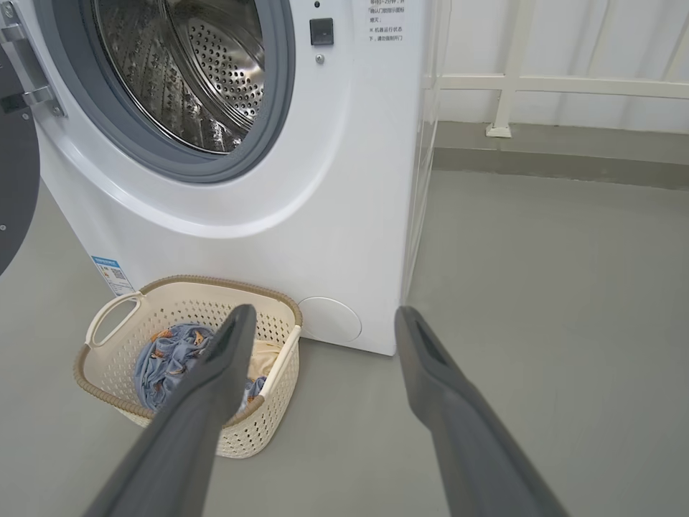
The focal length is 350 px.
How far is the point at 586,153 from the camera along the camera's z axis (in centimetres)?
99.0

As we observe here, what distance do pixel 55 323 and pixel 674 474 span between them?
0.989 m

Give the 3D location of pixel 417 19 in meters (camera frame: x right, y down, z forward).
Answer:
(0.055, -0.181, 0.271)

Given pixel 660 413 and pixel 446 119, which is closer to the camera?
pixel 660 413

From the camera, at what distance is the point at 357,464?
44.6 centimetres

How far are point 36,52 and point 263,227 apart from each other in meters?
0.344

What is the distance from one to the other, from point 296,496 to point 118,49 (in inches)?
24.20

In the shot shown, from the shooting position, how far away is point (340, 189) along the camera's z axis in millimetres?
383

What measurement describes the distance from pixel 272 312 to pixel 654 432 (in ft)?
1.723

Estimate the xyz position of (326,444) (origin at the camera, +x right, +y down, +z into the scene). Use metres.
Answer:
(-0.024, 0.243, 0.465)

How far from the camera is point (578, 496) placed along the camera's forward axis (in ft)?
1.359

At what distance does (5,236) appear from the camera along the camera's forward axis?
1.332ft

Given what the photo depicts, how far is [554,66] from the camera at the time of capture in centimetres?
96.0

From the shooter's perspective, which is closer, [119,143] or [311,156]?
[311,156]

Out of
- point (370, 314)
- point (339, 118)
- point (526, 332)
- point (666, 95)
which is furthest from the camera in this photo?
point (666, 95)

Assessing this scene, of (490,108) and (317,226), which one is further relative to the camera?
(490,108)

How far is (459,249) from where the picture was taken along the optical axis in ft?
2.589

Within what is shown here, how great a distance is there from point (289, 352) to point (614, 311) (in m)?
0.568

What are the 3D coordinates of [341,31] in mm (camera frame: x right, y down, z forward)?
(-2, -193, 301)

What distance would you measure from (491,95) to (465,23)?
202 millimetres

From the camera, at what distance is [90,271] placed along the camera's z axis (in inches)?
30.16

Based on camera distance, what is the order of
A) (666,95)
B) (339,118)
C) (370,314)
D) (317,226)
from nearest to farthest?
(339,118)
(317,226)
(370,314)
(666,95)

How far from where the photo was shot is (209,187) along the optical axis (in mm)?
457
